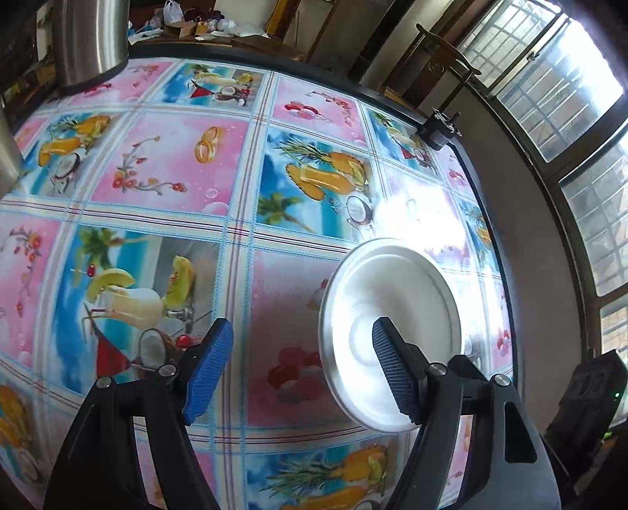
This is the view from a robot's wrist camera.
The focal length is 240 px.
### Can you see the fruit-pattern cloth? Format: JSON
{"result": true}

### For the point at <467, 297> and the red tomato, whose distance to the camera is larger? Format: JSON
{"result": null}

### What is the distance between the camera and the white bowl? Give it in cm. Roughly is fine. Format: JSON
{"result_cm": 18}

